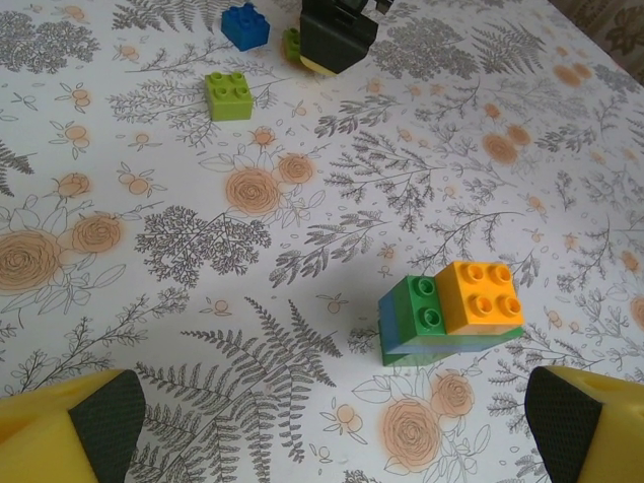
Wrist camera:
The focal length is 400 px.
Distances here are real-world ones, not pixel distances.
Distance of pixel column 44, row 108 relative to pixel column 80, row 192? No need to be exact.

Roughly 3 in.

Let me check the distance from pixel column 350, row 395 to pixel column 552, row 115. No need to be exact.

Around 16 in.

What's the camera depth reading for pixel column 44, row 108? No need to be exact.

Pixel column 44, row 108 sits about 11 in away.

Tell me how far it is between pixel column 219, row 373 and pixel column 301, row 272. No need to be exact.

About 3 in, straight-line.

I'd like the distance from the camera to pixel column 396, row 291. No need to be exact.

Around 8 in.

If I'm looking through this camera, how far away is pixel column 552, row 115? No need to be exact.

It's about 18 in away.

